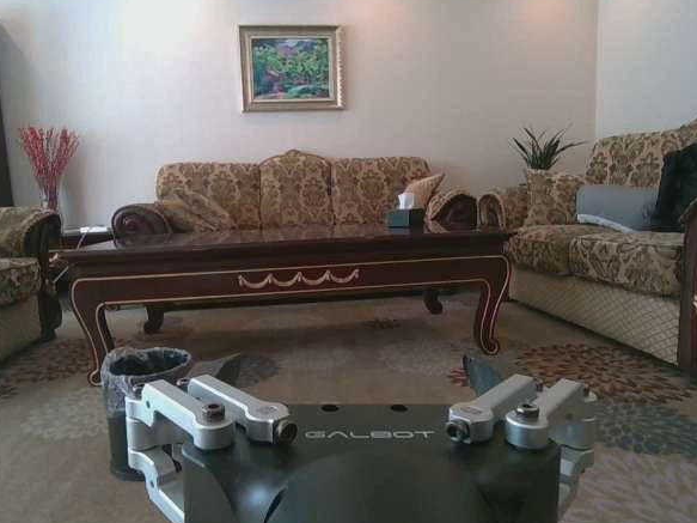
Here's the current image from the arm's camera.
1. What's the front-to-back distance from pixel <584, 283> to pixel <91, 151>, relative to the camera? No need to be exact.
1.4 meters
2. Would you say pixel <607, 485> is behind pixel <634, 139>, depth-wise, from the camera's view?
No
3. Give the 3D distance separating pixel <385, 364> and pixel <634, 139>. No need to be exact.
1.9 meters
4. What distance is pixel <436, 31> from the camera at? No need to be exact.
3.8 meters
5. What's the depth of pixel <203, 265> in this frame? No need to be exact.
1.7 meters
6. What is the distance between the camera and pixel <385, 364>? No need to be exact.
1.9 meters
